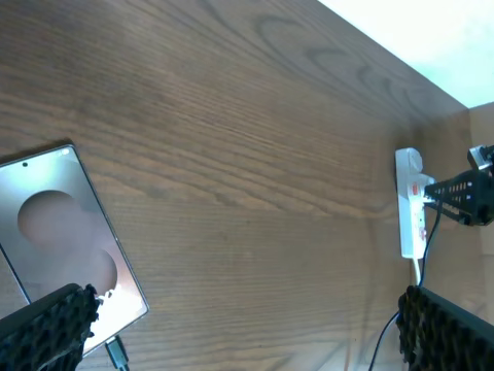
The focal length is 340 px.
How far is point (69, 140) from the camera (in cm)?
28.5
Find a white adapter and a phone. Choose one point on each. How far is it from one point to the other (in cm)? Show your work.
White adapter: pixel (413, 180), depth ≈ 60.7 cm
Phone: pixel (33, 192), depth ≈ 25.5 cm
Gap across the image ≈ 46.6 cm
Depth gap = 60.7 − 25.5 = 35.2 cm
Total distance = √(gap across the image² + depth gap²) = √(46.6² + 35.2²) = 58.4 cm
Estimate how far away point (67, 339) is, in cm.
8.8
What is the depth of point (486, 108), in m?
0.930
